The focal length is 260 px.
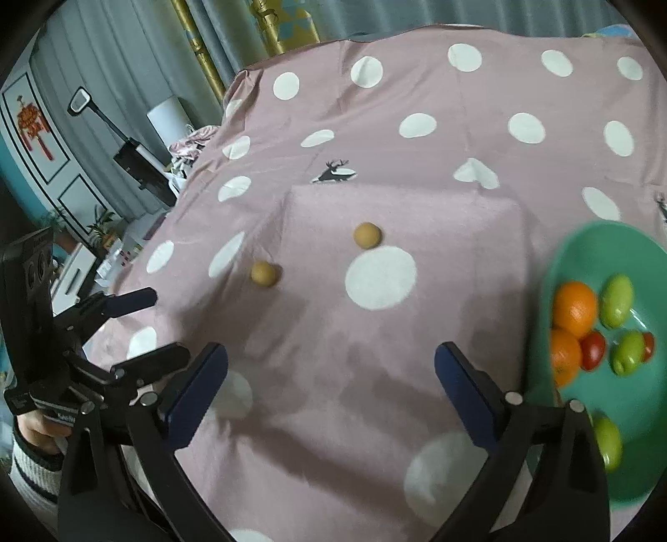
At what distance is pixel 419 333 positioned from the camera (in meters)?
0.188

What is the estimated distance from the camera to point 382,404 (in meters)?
0.166

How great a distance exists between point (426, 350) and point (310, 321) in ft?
0.350

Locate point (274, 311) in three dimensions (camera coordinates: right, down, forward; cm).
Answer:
(-6.1, 4.0, 24.9)

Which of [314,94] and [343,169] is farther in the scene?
[314,94]

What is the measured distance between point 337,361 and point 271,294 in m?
0.106

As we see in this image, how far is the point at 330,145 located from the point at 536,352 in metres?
0.450

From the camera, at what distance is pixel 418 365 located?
172mm

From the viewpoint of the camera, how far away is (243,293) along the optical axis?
0.267 m

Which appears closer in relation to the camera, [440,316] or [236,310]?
[440,316]

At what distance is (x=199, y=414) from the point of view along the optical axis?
0.074m

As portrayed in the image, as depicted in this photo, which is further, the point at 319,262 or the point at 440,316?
the point at 319,262

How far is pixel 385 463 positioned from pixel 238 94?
72.8cm

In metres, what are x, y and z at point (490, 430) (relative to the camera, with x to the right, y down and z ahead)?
(0.048, 0.049, 0.057)

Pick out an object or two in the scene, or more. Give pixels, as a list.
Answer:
- green bowl (604, 250)

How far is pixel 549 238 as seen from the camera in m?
0.195

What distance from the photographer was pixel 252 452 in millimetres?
138

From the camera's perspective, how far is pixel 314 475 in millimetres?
124
